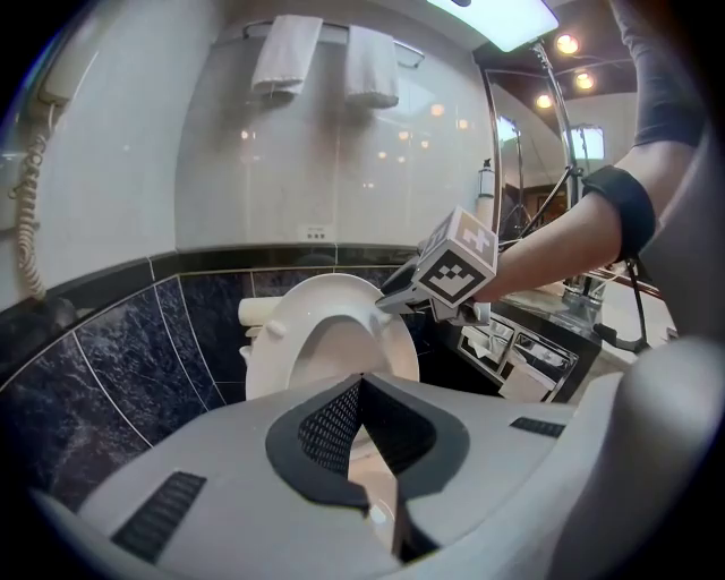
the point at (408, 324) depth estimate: 64.9 cm
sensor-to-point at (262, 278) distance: 43.6 cm
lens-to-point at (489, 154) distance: 53.6 cm
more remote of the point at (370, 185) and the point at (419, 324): the point at (419, 324)
